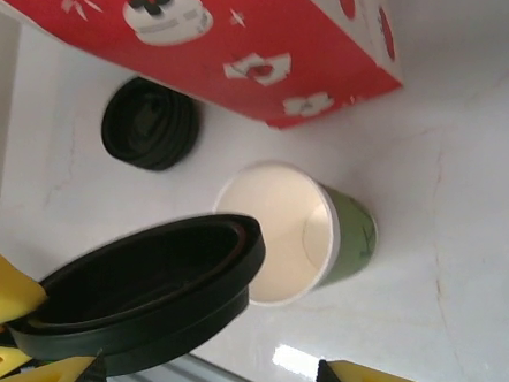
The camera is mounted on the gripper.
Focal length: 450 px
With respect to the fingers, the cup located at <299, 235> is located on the right.
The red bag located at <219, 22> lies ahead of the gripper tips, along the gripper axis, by 0.168 meters.
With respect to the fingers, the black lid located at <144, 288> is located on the left.
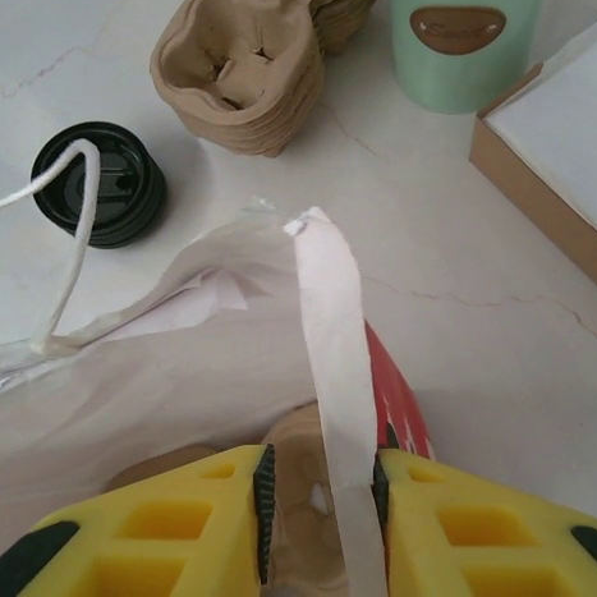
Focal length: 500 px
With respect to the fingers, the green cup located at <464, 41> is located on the right.
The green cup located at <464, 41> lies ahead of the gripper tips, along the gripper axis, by 0.292 meters.
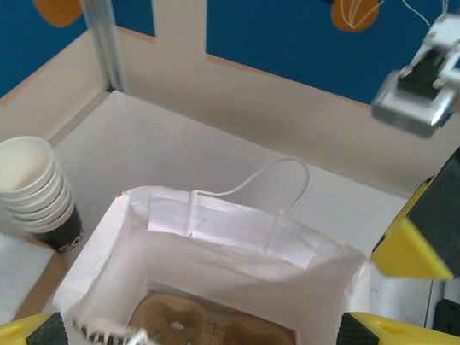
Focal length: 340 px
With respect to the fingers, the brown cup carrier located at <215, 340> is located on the right.
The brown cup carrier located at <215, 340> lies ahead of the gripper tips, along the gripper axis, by 0.248 meters.
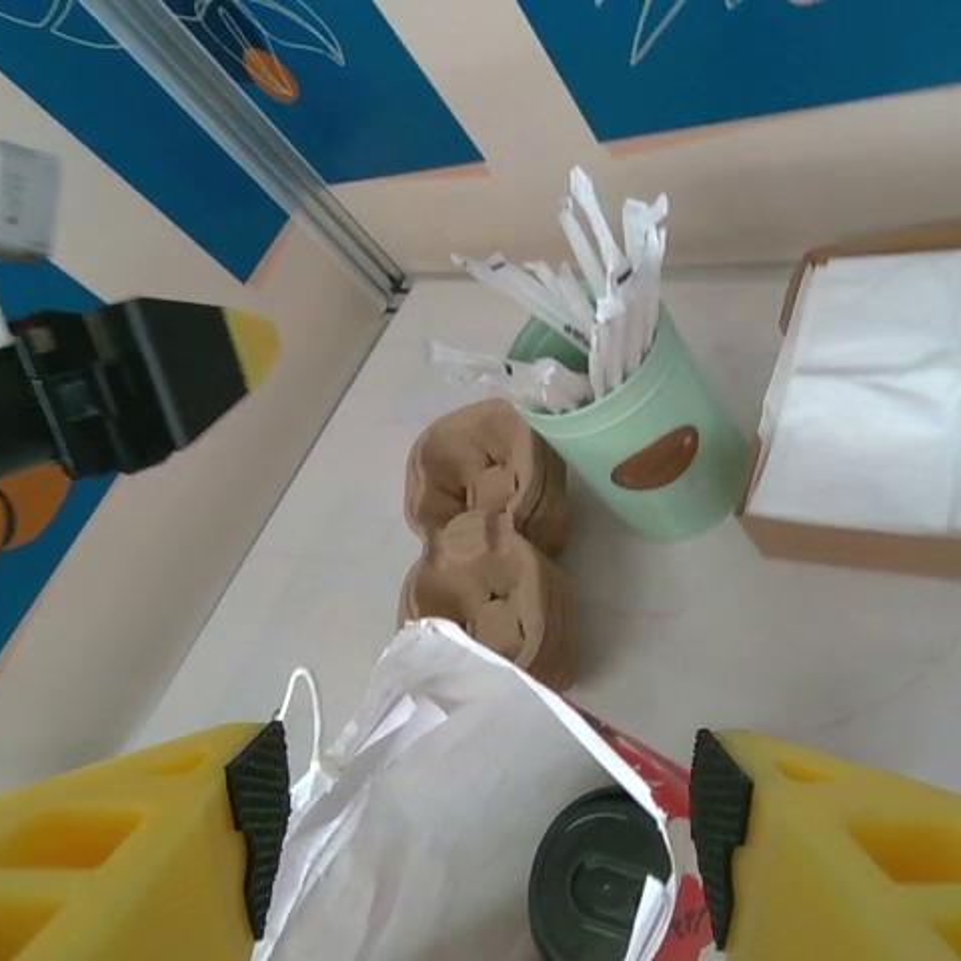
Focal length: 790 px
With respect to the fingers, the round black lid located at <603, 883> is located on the right.
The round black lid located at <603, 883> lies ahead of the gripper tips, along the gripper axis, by 0.149 meters.
